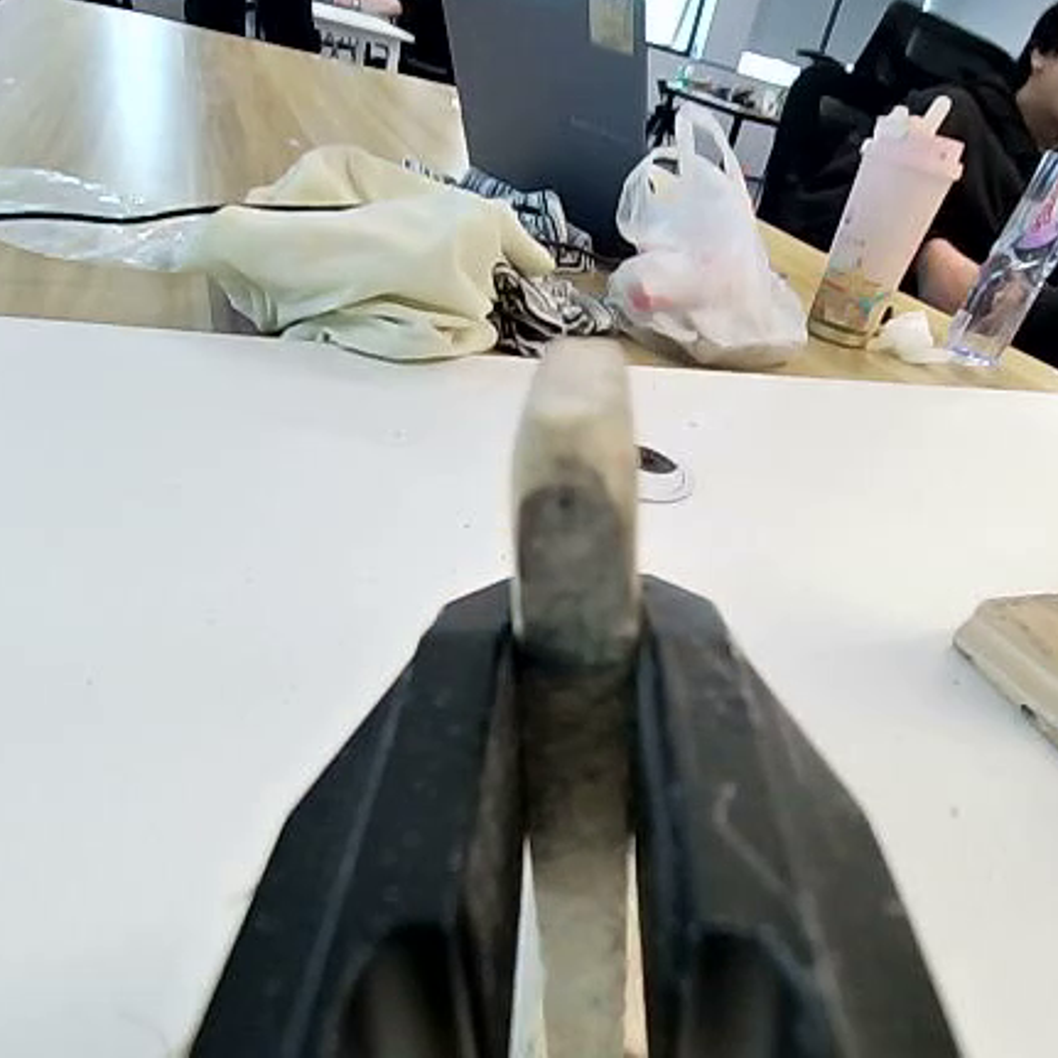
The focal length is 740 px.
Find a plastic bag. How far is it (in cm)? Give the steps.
Pixel: (700, 295)
Edges: (609, 289), (754, 224)
Size in the image = sqrt((754 - 609)**2 + (289 - 224)**2) = 159 px
Actual size ~ 12.0 cm
Depth = focal length * actual size / size in the image = 740 * 12.0 / 159 = 55.8 cm
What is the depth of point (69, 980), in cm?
14.6
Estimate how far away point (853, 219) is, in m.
0.679
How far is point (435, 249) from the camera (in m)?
0.402
